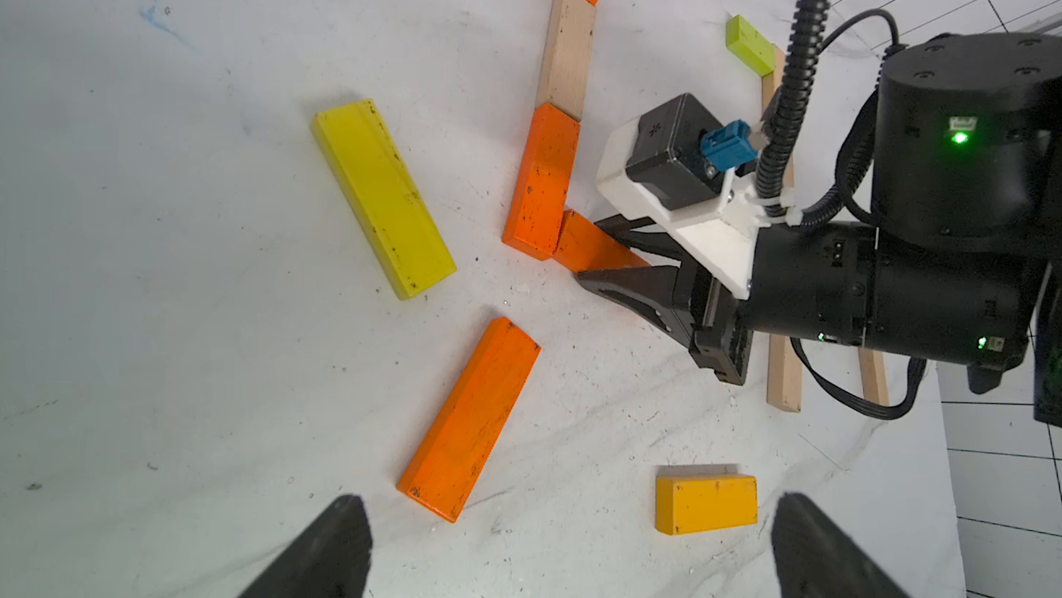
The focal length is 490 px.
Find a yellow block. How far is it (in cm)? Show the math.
Pixel: (349, 130)
Edges: (354, 211), (413, 181)
Apparent span = √((413 - 354)² + (211 - 181)²) = 66 px
Real span ≈ 3.0 cm
Distance = focal length · real span / apparent span = 490 · 3.0 / 66 = 22.3 cm
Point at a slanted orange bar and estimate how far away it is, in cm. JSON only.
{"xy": [445, 468], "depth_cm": 22.2}
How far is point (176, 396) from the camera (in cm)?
18.0
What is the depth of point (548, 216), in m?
0.287
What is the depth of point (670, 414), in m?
0.337
